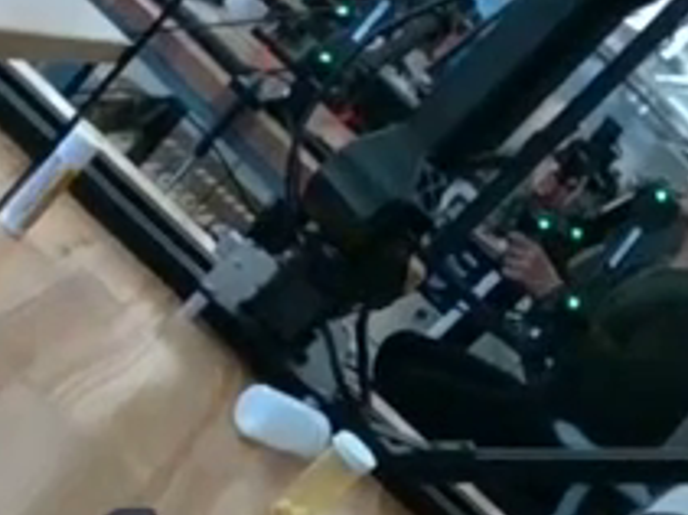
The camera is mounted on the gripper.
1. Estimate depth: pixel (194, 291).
76 centimeters
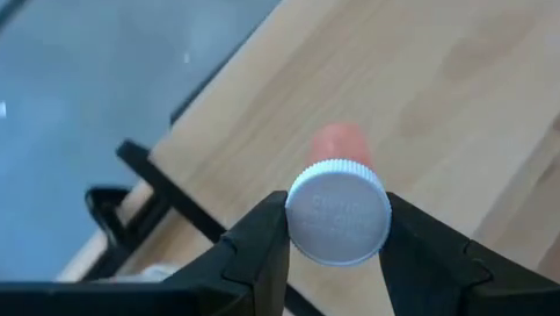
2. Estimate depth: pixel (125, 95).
141 centimeters
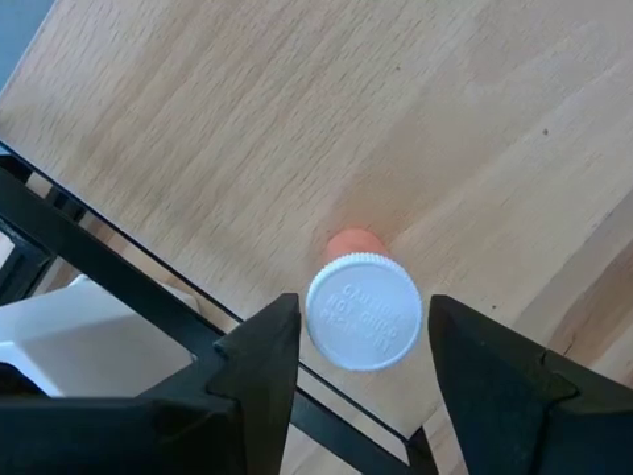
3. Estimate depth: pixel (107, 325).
23 centimeters
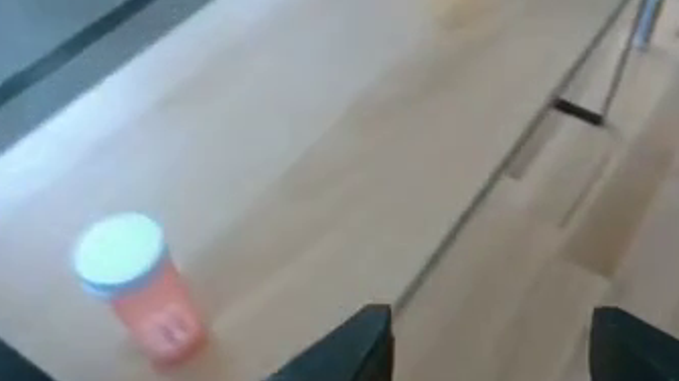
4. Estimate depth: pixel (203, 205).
30 centimeters
